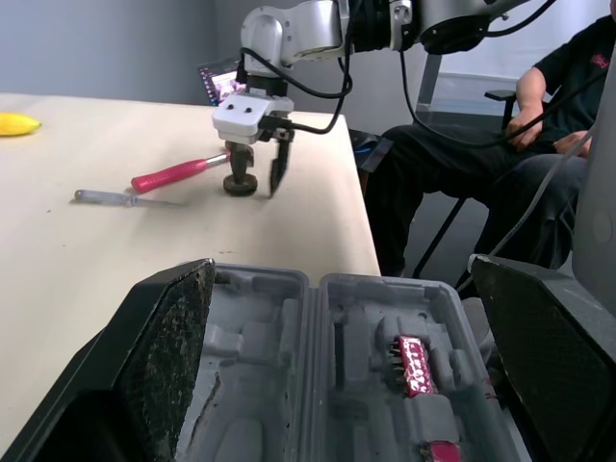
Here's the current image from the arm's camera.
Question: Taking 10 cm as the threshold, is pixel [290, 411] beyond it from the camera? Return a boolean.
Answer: true

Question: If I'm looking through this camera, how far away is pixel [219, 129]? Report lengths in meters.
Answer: around 0.377 m

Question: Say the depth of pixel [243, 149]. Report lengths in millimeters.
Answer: around 430 mm

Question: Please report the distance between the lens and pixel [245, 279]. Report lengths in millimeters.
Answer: around 325 mm

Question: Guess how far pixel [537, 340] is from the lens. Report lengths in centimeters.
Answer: around 7.3 cm

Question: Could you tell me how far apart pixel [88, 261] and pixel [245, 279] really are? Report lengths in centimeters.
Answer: around 15.3 cm

